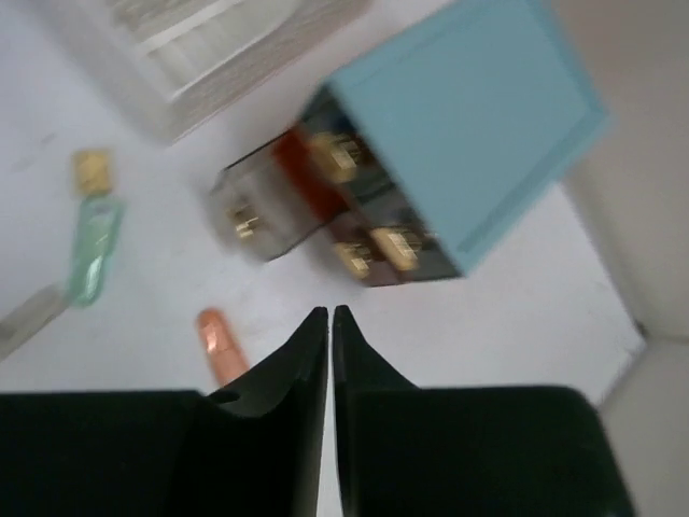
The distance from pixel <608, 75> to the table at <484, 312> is 30 centimetres.
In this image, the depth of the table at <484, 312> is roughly 48 centimetres.
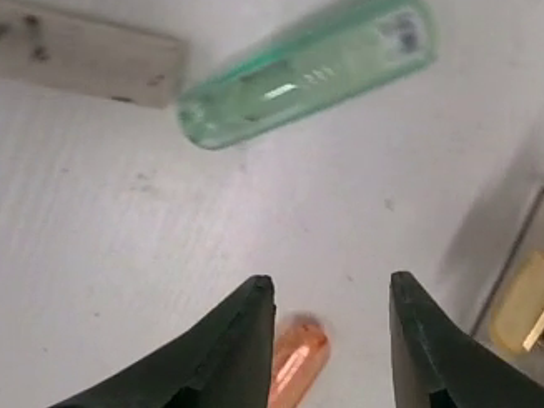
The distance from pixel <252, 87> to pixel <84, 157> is 6 centimetres.
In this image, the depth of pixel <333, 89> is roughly 21 centimetres.
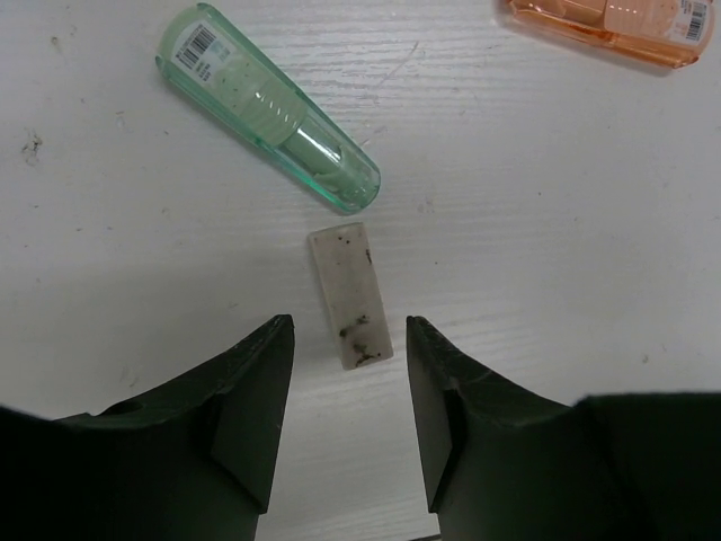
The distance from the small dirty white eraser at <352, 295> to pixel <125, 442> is 12 centimetres.
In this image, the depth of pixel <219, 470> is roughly 8 centimetres.
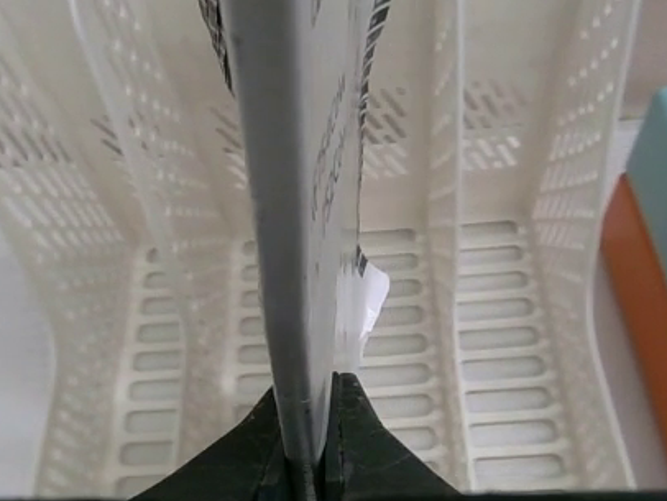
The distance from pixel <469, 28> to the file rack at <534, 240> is 18 centimetres.
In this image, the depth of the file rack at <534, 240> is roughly 49 centimetres.
